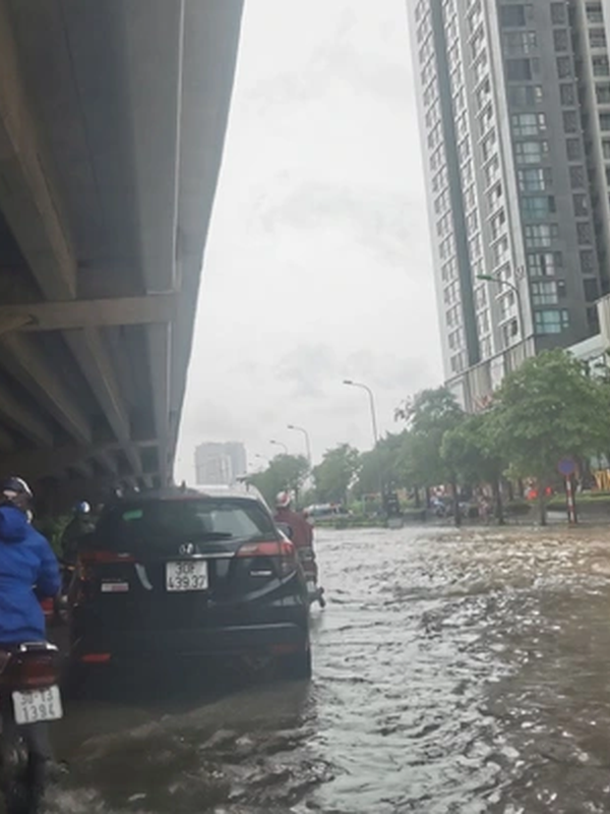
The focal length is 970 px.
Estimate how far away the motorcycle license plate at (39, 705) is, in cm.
424.2
